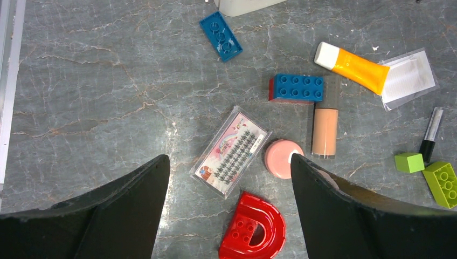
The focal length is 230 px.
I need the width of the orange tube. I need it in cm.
3.3
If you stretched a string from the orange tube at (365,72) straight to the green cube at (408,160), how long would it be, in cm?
14.5
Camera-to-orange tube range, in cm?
34.0
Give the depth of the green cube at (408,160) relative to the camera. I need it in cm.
34.1
